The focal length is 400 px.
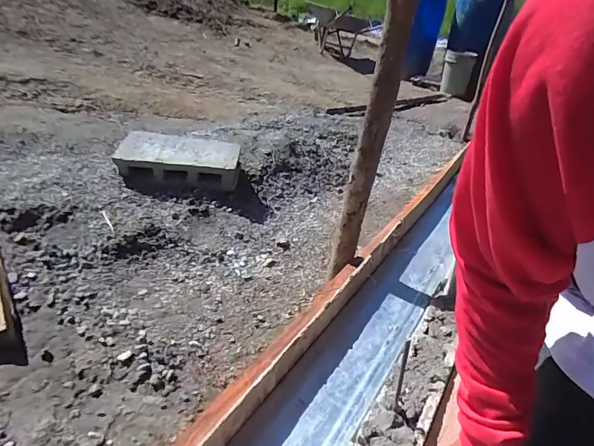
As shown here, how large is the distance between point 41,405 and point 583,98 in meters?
0.994

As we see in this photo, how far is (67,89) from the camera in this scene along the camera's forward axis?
208.3 cm

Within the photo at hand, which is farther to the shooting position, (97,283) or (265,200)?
(265,200)

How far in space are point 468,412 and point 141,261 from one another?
97.4 centimetres

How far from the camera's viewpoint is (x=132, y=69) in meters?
2.593

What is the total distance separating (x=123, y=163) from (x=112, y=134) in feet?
1.470

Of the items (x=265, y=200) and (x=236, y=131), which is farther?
(x=236, y=131)

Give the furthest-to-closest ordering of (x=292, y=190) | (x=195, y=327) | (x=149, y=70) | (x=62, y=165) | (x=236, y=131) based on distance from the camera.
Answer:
1. (x=149, y=70)
2. (x=236, y=131)
3. (x=292, y=190)
4. (x=62, y=165)
5. (x=195, y=327)

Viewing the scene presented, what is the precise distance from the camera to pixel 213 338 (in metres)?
1.005

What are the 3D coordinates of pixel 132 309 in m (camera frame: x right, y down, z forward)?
(-0.404, 0.218, 1.032)

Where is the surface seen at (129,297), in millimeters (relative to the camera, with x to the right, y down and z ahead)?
(-421, 194, 1061)

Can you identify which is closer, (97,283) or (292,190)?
(97,283)

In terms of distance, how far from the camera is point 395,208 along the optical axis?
186.7cm

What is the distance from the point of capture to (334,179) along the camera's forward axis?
1884mm

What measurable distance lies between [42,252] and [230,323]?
520 mm

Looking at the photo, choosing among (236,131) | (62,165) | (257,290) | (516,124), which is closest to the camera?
(516,124)

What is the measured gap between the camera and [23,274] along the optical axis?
1.057m

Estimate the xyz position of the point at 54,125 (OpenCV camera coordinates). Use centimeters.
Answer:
(-91.7, -36.9, 164.5)

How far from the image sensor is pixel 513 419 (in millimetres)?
367

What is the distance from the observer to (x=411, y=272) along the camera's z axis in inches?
38.54

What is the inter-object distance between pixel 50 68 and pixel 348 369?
2268 mm

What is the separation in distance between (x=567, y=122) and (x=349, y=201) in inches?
28.78

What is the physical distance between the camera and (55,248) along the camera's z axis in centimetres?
111.1
